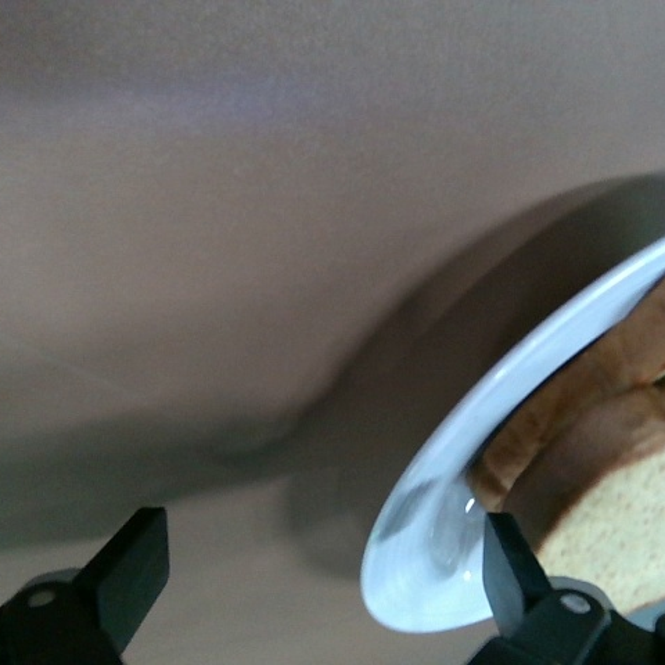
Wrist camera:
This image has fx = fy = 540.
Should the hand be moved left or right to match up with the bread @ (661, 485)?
Right

